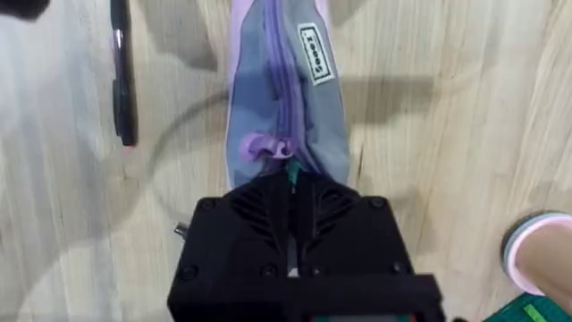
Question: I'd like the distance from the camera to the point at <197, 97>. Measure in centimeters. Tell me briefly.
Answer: 27.7 cm.

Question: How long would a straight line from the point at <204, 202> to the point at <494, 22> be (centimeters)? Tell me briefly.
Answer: They're about 26.2 cm apart.

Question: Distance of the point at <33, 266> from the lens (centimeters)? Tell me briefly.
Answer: Roughly 31.8 cm from the viewpoint.

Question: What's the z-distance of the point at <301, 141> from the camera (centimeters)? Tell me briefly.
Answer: Estimated at 20.1 cm.

